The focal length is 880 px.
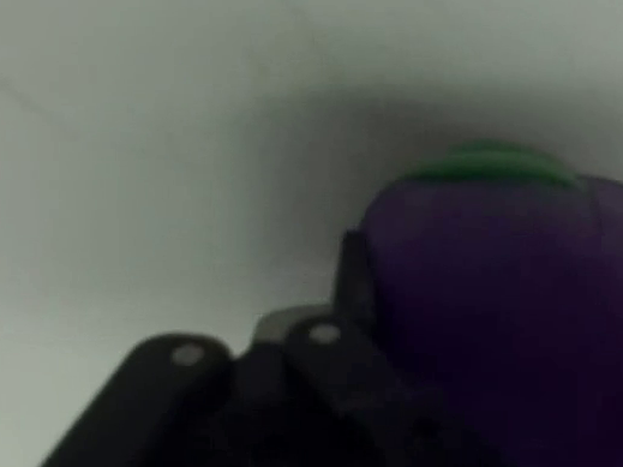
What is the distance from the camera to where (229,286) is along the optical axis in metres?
0.183

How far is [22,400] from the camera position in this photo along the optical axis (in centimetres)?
19.0

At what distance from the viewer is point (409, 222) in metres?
0.150

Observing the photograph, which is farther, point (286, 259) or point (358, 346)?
point (286, 259)

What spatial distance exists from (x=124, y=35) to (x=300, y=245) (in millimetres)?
54

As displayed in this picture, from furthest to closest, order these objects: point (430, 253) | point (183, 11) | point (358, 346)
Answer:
point (183, 11) → point (430, 253) → point (358, 346)

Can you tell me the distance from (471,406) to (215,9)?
8.8cm

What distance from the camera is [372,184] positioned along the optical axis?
0.178m

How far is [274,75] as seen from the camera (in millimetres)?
171

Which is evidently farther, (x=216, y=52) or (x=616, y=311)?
(x=216, y=52)

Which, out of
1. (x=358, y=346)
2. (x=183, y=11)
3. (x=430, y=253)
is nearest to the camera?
(x=358, y=346)

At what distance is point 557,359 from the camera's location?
130 mm

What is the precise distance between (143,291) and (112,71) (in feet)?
0.148

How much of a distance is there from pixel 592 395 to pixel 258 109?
0.083 meters

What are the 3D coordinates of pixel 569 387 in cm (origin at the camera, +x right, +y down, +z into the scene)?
(3.8, 2.2, 12.9)

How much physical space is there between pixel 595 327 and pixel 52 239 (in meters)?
0.107

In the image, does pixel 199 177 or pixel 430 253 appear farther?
pixel 199 177

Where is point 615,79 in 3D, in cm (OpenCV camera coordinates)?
(6.1, -3.1, 17.2)

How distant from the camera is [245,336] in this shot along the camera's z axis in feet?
0.612

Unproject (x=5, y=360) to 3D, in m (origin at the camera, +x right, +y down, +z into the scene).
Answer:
(-0.063, 0.026, 0.188)

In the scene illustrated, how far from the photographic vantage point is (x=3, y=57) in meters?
0.169

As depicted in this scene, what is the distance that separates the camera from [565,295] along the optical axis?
0.135m

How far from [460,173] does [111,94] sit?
0.069 metres
